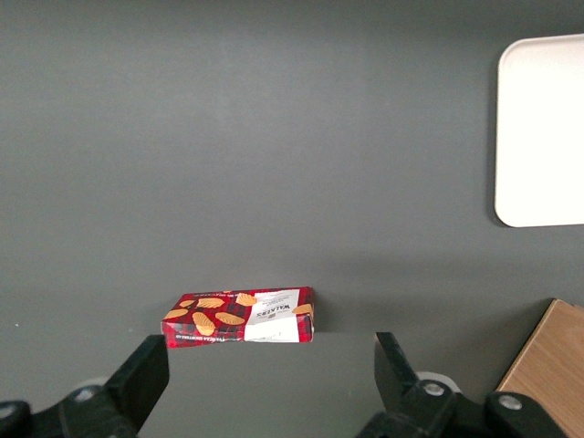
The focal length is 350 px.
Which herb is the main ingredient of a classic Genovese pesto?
Basil

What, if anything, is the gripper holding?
Nothing

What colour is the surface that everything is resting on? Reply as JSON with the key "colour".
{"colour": "grey"}

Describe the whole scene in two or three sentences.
A red packet with pictures of biscuits and a white label lies on a plain grey surface. Part of a pale item with rounded corners is at the upper right, and part of a brown wood-grain object is at the lower right. Two black gripper fingers reach in from the bottom edge.

Distance of the box @ x=242, y=317 from the lens?
51.0 centimetres

Please report the distance between the lens and the spot at pixel x=251, y=96.
53.0 centimetres

